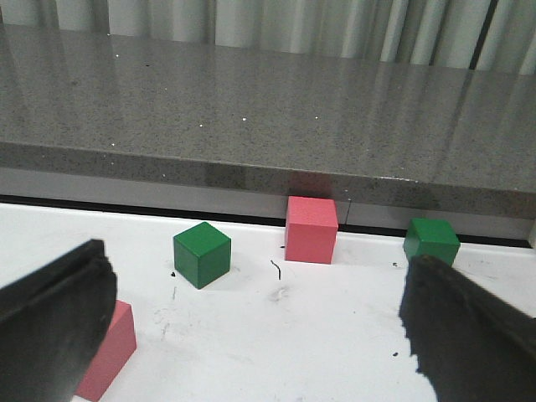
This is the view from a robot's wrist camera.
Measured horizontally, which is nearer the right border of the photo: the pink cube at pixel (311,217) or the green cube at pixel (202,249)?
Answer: the pink cube
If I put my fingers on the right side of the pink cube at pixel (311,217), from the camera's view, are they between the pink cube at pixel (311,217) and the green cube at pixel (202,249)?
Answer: no
